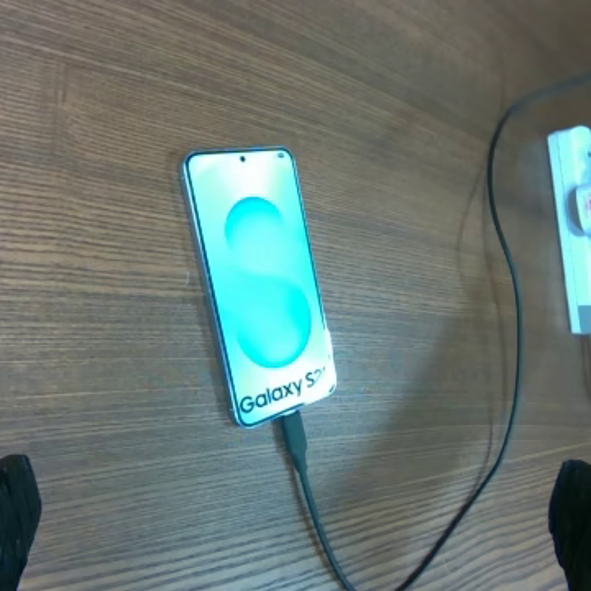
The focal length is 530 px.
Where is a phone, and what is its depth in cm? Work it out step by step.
Location: (242, 181)
Endpoints: (234, 150), (289, 410)
Size in pixels = √((289 − 234)² + (410 − 150)²) = 266 px
Physical size ≈ 14.4 cm
Depth = focal length × physical size / size in pixels = 530 × 14.4 / 266 = 28.7 cm
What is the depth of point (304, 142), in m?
0.32
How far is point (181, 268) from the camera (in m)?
0.27
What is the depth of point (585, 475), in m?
0.09
